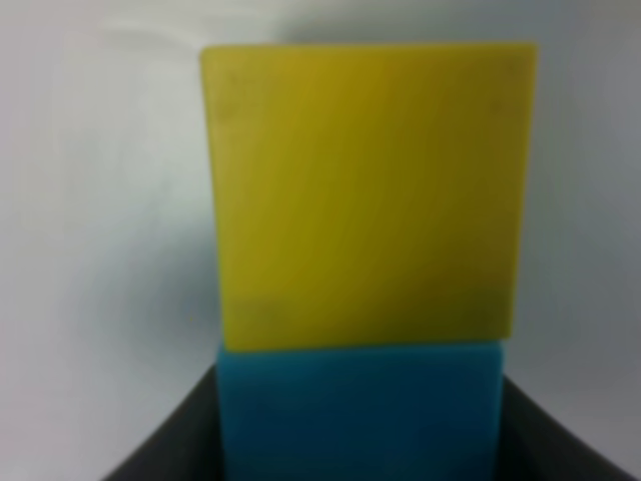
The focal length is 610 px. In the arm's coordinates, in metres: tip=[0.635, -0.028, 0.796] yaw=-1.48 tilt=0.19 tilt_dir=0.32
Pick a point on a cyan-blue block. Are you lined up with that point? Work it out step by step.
Cyan-blue block: at (361, 411)
Spot straight below the gripper: (335, 393)
Offset right in the picture ≈ 0.004 m
Offset up in the picture ≈ 0.008 m (measured in the arm's xy plane; from this camera angle, the point appears below the landing spot)
Picture right, in the arm's axes = (cos(yaw), sin(yaw)) = (cos(-1.48), sin(-1.48)) = (0.091, -0.996)
Picture up, in the arm's axes = (-sin(yaw), cos(yaw)) = (0.996, 0.091)
Move = offset right · picture right + offset up · picture up = 0.004 · (0.091, -0.996) + 0.008 · (0.996, 0.091) = (0.008, -0.003) m
Goal = tip + move = (0.635, -0.028) + (0.008, -0.003) = (0.643, -0.031) m
Distance to move = √(0.008² + (-0.003)²) = 0.009 m
Lined up (within 0.02 m)? 0.009 < 0.02, so yes
